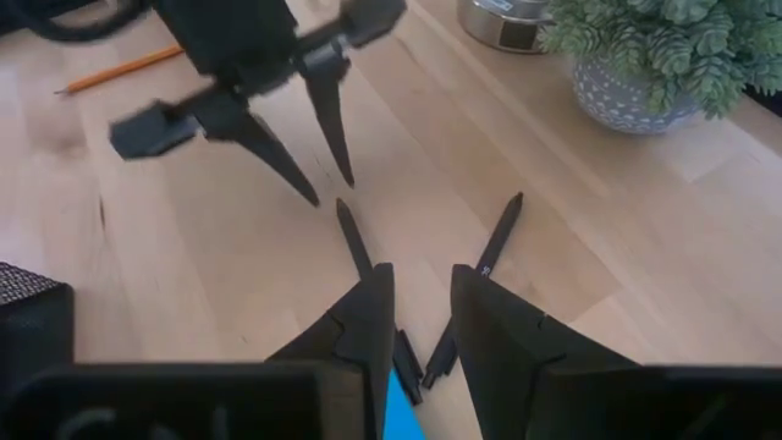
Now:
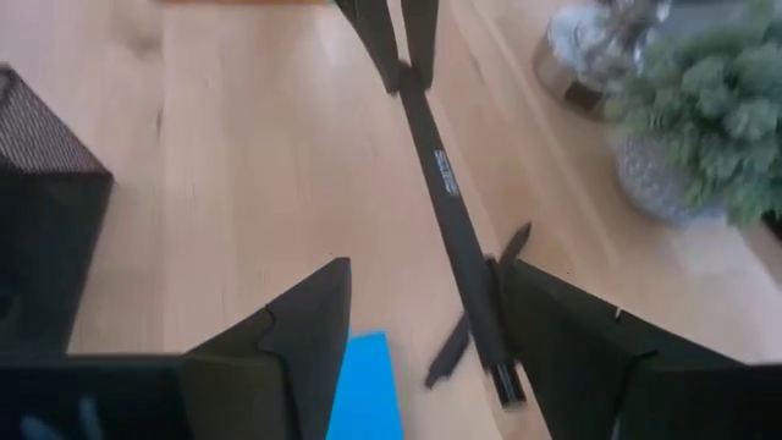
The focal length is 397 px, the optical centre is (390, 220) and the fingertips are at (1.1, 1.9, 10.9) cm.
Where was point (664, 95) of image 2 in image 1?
[592, 7]
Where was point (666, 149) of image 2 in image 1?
[615, 63]
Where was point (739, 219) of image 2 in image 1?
[717, 108]
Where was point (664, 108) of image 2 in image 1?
[597, 20]
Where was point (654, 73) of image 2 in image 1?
out of view
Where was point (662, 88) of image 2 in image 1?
[588, 1]
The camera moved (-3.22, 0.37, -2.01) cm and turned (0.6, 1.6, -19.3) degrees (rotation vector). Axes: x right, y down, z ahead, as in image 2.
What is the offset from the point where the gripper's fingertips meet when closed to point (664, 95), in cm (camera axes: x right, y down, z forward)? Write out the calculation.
Match in image 1: (592, 7)
Lens distortion: small
Without the rotation = (592, 7) rotated by (-0.6, -1.6, 19.3) degrees = (634, 91)
Parallax in x = 634 − 664 = -30 px
Pixels from centre = 634 − 390 = 244 px
Depth = (focal length × move right − pixels from centre × move ahead) ÷ parallax = (397 × (-3.22) − 244 × (-2.01)) ÷ (-30) = (-1278.34 − (-490.44)) ÷ (-30) = -787.9 ÷ (-30) = 26.3 cm
Right of the camera ≈ 18.4 cm
Down from the camera ≈ -8.4 cm
From the fingertips = (right, down, depth) − fingertips = (18.4, -8.4, 26.3) − (1.1, 1.9, 10.9) = (17.3, -10.3, 15.4) cm
Would closing now pinch that exact spot? no
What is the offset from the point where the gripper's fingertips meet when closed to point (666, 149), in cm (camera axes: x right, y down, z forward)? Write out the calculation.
Match in image 1: (615, 63)
Lens distortion: small
Without the rotation = (615, 63) rotated by (-0.6, -1.6, 19.3) degrees = (638, 150)
Parallax in x = 638 − 666 = -28 px
Pixels from centre = 638 − 390 = 248 px
Depth = (focal length × move right − pixels from centre × move ahead) ÷ parallax = (397 × (-3.22) − 248 × (-2.01)) ÷ (-28) = (-1278.34 − (-498.48)) ÷ (-28) = -779.86 ÷ (-28) = 27.9 cm
Right of the camera ≈ 19.7 cm
Down from the camera ≈ -5.0 cm
From the fingertips = (right, down, depth) − fingertips = (19.7, -5.0, 27.9) − (1.1, 1.9, 10.9) = (18.6, -6.9, 17.0) cm
Would closing now pinch that exact spot? no
